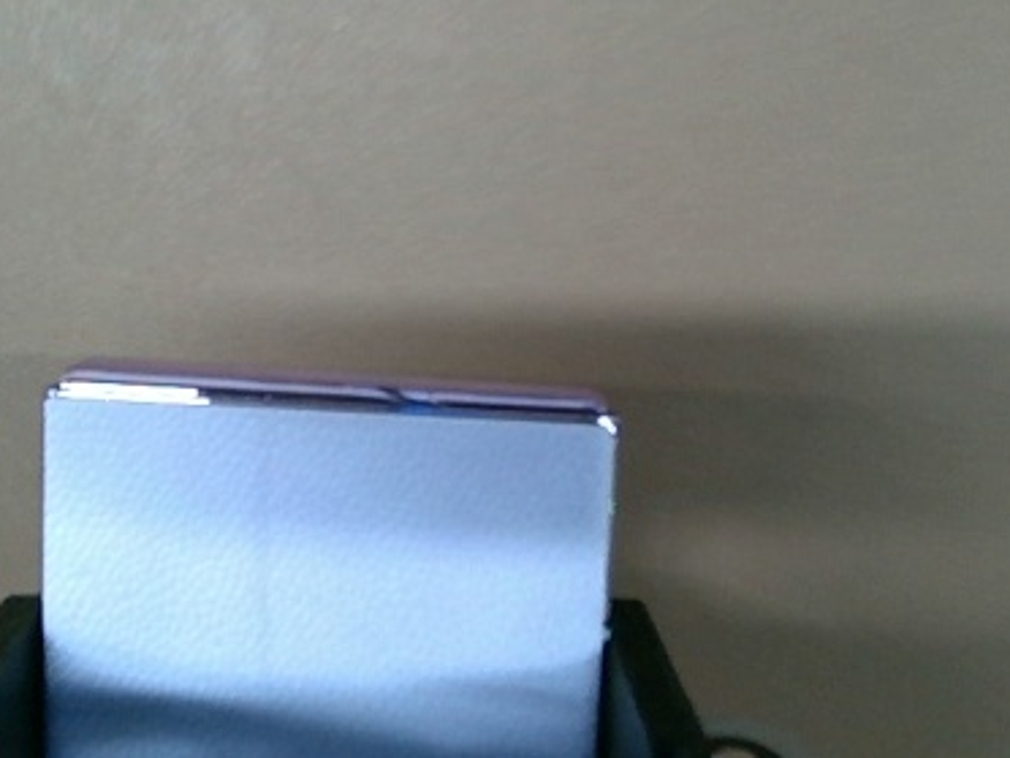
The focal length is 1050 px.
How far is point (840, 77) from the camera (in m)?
0.164
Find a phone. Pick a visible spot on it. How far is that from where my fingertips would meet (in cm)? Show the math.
Where the fingertips would meet: at (333, 639), depth ≈ 16.4 cm
Phone: at (327, 590), depth ≈ 13.4 cm
Ahead = object depth - fingertip depth = 13.4 - 16.4 = -3.0 cm
Right of the fingertips ≈ 0.1 cm
Down from the fingertips ≈ -1.7 cm
Distance = √(ahead² + right² + down²) = √((-3.0)² + 0.1² + (-1.7)²) = 3.4 cm
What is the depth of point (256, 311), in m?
0.173
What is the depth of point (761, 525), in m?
0.169
